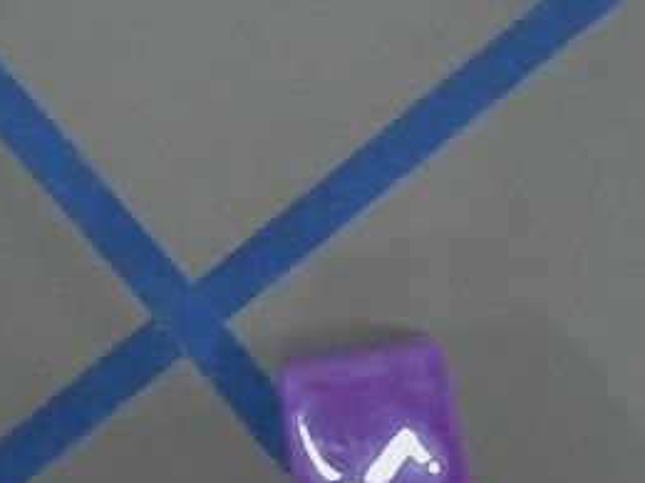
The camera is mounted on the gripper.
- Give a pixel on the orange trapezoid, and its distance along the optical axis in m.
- no orange trapezoid in this image
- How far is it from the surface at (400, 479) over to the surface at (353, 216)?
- around 0.055 metres
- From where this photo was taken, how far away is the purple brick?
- around 0.202 metres
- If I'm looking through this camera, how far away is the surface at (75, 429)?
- around 0.228 metres
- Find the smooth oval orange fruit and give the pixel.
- smooth oval orange fruit not visible
